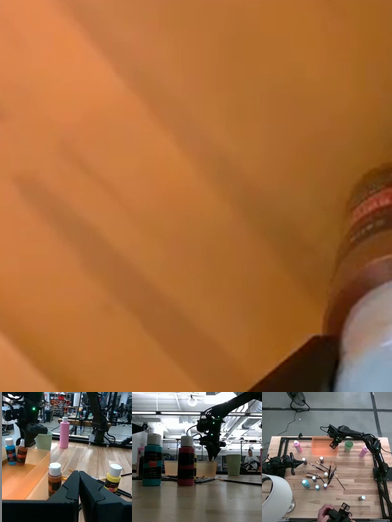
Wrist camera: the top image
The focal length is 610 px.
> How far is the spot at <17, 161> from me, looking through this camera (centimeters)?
18.8 cm
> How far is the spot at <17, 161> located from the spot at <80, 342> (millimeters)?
54 mm
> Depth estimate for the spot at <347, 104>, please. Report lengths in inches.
6.9 in
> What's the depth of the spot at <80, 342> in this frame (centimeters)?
19.0 cm
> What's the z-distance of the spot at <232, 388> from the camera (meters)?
0.185 m
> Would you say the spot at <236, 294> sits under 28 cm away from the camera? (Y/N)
Y
